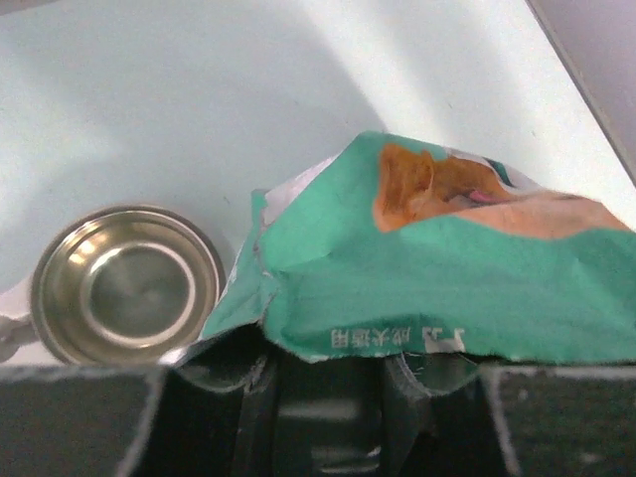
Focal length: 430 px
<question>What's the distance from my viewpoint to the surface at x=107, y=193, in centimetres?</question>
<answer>Roughly 38.2 centimetres from the viewpoint.</answer>
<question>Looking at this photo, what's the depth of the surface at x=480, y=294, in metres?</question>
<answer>It's roughly 0.091 metres from the lens.</answer>
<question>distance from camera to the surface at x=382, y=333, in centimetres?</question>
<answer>That's 8.3 centimetres.</answer>
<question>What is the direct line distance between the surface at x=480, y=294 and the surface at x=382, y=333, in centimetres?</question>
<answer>Best guess: 2.6 centimetres.</answer>
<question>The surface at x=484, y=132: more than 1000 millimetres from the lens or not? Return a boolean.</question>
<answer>false</answer>
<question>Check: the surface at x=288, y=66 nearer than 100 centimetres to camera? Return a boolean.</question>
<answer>true</answer>
